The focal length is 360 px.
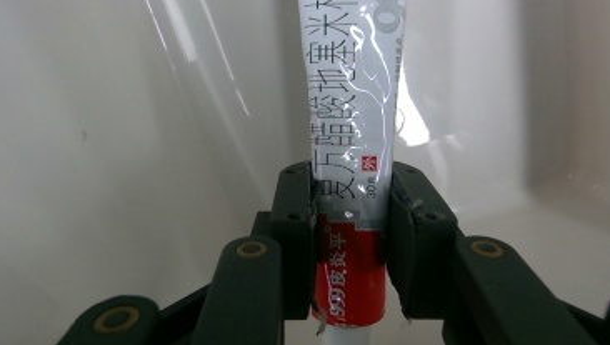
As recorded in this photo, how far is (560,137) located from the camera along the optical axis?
14.8cm

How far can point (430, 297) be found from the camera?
80 millimetres

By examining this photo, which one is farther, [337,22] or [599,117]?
[599,117]

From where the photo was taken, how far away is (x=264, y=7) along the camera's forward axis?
0.431ft

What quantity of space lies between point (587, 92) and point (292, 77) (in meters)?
0.119

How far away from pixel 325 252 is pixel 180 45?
0.311 feet

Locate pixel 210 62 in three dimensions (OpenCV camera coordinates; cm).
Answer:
(-3.5, -4.1, 13.8)

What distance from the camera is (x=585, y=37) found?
13.5 centimetres

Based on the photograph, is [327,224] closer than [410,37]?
Yes

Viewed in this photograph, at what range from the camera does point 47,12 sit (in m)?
0.128

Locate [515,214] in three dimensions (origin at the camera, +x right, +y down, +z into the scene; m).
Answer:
(0.095, 0.019, 0.159)

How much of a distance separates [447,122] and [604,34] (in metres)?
0.067

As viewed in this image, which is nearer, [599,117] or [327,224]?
[327,224]

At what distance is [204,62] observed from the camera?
138 millimetres

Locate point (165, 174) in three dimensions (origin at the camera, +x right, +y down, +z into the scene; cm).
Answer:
(-5.8, 0.1, 15.2)

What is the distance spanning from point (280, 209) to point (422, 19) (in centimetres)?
9.6

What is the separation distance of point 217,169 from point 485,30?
0.388 ft

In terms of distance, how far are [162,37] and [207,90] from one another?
24 mm

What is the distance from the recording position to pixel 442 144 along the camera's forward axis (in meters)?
0.149

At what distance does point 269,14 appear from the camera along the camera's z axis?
0.132 meters

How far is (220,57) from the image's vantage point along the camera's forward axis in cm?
13.7

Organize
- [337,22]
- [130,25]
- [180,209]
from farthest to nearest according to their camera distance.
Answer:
[180,209] → [130,25] → [337,22]

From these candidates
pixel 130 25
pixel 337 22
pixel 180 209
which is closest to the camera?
pixel 337 22
